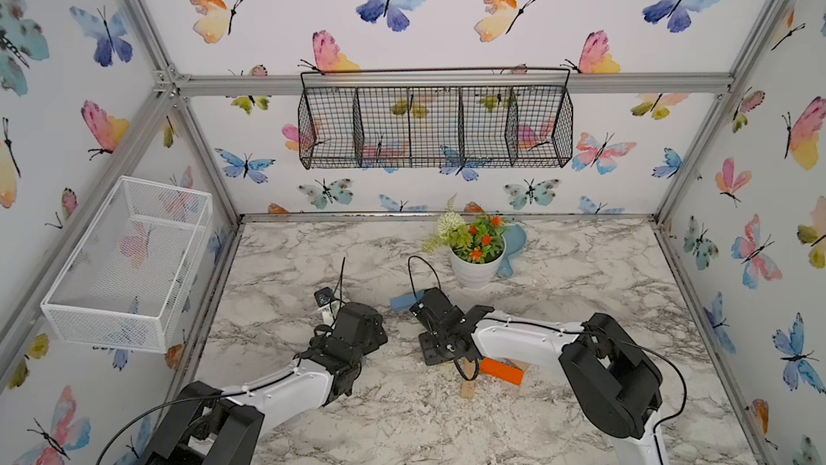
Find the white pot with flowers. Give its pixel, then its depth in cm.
(478, 244), 99.1 cm
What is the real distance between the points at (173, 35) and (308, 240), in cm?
52.8
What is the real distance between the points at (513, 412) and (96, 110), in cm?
94.4
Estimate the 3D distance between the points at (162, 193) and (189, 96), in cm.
32.0
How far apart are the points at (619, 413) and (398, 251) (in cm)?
73.6
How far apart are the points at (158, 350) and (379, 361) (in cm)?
42.3
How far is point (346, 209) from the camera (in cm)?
126.6
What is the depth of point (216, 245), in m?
1.216
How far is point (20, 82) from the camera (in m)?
0.649
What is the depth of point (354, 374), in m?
0.710
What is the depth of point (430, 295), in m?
0.780
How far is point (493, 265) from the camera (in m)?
0.996
